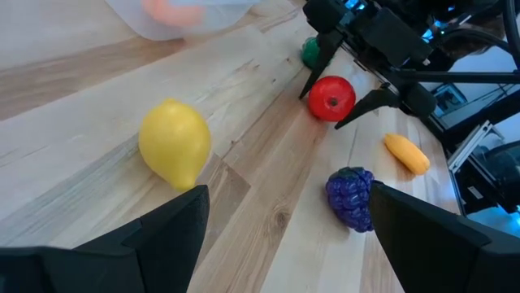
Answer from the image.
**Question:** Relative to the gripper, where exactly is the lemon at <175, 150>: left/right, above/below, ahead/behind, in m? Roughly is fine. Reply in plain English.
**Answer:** Getting the fingertips onto the lemon at <175, 150> requires moving 0.06 metres to the left, 0.00 metres up and 0.04 metres forward.

